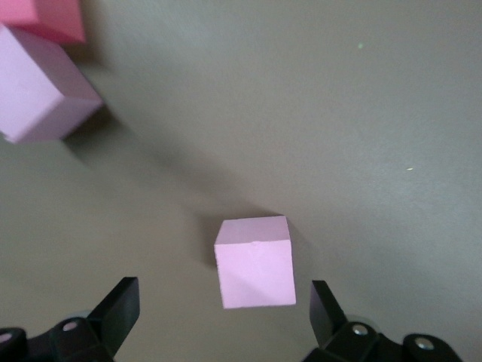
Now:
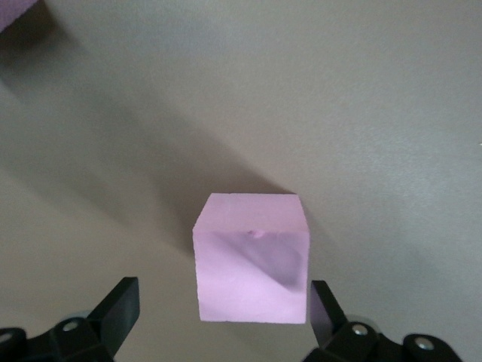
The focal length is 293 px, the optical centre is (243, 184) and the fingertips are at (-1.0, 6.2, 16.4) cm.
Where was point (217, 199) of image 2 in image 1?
[228, 224]
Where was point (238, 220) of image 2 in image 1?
[244, 237]
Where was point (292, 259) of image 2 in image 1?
[281, 259]
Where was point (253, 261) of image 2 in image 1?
[255, 263]
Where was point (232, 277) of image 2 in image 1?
[243, 275]
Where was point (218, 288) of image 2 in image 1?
[235, 284]
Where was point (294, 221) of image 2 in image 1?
[281, 233]
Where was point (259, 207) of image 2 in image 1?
[258, 227]
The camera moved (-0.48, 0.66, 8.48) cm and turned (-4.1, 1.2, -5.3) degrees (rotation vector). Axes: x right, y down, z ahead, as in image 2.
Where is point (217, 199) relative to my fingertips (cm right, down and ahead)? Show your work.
Same point in image 1: (228, 224)
Lens distortion: small
Corrected for the turn = (228, 224) rotated by (4.1, -1.2, 5.3) degrees = (219, 201)
Disparity in x = 219 − 217 = 2 px, too small to triangulate
Estimated depth ≈ 19.4 cm
Right of the camera = (x − centre x) × depth ÷ focal length = (217 − 243) × 19.4 ÷ 293 = -1.7 cm
Down from the camera = (y − centre y) × depth ÷ focal length = (199 − 184) × 19.4 ÷ 293 = 1.0 cm
From the fingertips = (right, down, depth) − fingertips = (-1.7, 1.0, 19.4) − (-1.0, 6.2, 16.4) = (-0.7, -5.2, 3.0) cm
Between the fingers? no
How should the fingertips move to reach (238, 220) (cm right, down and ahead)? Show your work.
Same point in image 1: (244, 237)
Lens distortion: small
Corrected for the turn = (244, 237) rotated by (4.1, -1.2, 5.3) degrees = (234, 215)
Disparity in y = 215 − 220 = -5 px, too small to triangulate
Estimated depth ≈ 15.8 cm
Right of the camera = (x − centre x) × depth ÷ focal length = (238 − 243) × 15.8 ÷ 293 = -0.3 cm
Down from the camera = (y − centre y) × depth ÷ focal length = (220 − 184) × 15.8 ÷ 293 = 1.9 cm
From the fingertips = (right, down, depth) − fingertips = (-0.3, 1.9, 15.8) − (-1.0, 6.2, 16.4) = (0.7, -4.3, -0.6) cm
Between the fingers? no
